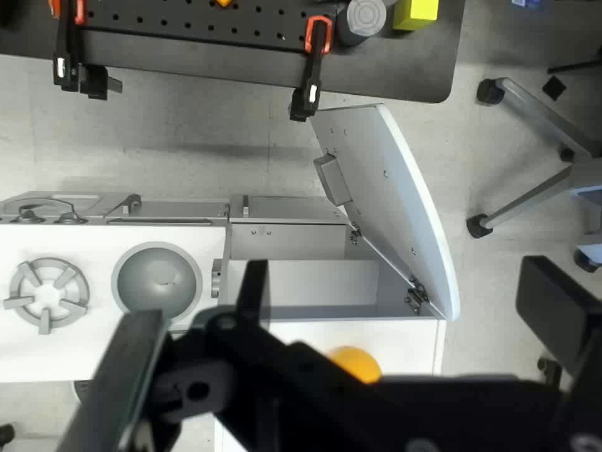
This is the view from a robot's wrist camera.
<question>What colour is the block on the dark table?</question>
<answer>Bright yellow</answer>
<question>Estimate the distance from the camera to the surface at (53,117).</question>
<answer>Looks like 46.3 inches.</answer>
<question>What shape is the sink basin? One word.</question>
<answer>Round</answer>
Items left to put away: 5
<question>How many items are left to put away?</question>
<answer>5 items</answer>
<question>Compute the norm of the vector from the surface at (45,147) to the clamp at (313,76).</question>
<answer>About 37.2 inches apart.</answer>
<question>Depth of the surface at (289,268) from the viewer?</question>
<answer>The surface at (289,268) sits about 30.9 inches away.</answer>
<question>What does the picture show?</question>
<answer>A top-down view from a robot's wrist of a toy kitchen with a stove burner, a sink and an open door, beside a dark table with clamps.</answer>
